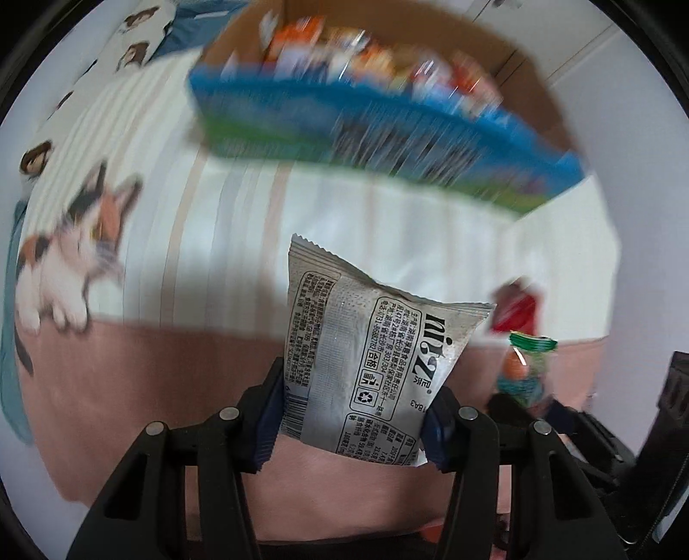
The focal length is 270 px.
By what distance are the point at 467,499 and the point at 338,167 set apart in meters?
0.239

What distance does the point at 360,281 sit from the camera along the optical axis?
95 millimetres

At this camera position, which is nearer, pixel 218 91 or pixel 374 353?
pixel 374 353

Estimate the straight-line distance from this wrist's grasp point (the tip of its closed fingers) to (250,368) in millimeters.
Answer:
100

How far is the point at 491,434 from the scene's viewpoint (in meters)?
0.062

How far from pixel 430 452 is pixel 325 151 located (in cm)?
21.6

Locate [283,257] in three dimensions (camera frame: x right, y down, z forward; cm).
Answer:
(-4.9, -2.9, 20.7)

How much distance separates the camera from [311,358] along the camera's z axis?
9.2 cm

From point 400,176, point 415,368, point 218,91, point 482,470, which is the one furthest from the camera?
point 400,176

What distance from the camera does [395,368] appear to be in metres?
0.086

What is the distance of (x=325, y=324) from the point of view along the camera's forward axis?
0.297 feet

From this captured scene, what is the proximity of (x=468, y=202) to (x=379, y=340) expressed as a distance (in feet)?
0.728

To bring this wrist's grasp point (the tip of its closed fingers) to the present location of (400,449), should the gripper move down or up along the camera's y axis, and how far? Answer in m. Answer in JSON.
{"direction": "down", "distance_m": 0.027}

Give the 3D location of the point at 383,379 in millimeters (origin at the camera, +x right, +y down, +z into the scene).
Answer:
(14, 30, 87)

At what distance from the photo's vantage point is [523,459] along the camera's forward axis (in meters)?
0.057

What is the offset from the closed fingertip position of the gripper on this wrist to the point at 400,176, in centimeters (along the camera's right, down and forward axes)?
(5.2, -14.3, 8.9)

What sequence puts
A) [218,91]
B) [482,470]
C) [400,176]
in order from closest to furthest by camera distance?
[482,470]
[218,91]
[400,176]

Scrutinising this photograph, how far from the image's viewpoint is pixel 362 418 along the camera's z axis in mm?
90

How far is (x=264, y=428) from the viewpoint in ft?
0.243

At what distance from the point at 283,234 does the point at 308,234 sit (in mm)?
21

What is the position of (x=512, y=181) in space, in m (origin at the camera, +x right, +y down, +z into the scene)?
(0.157, -0.105, 0.189)

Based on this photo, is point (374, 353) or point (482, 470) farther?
point (374, 353)

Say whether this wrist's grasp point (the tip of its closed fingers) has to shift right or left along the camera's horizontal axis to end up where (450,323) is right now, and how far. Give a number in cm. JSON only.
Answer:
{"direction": "right", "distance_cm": 3.8}

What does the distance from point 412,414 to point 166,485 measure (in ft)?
0.279

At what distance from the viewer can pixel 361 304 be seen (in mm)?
88

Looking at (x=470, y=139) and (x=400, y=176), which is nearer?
(x=470, y=139)
